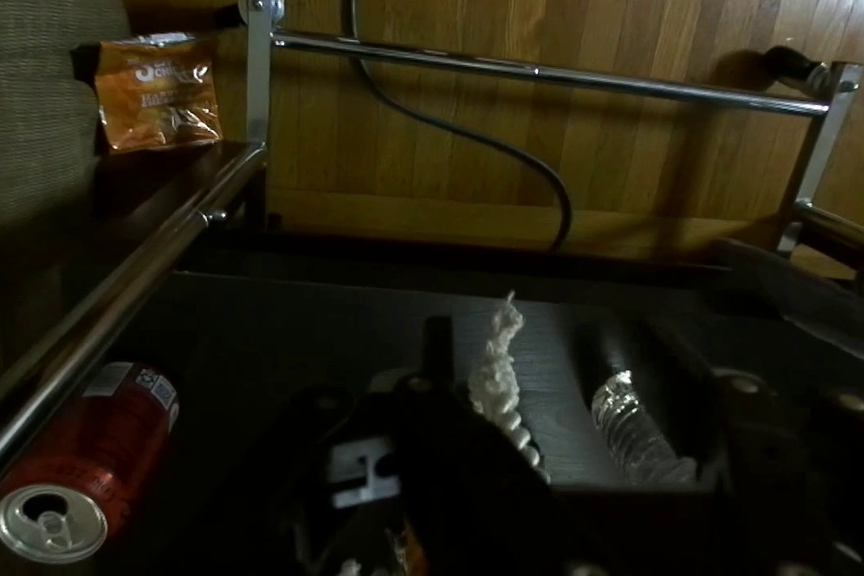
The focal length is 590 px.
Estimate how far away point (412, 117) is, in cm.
78.7
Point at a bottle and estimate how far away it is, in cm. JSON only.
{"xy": [651, 465], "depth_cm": 38.3}
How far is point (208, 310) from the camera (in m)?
0.40
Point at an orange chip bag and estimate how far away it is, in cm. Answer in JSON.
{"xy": [155, 85], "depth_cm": 70.3}
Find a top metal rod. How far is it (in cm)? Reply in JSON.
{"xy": [298, 40], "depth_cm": 69.0}
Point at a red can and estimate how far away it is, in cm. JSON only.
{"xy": [69, 492], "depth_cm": 30.3}
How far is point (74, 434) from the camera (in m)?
0.33
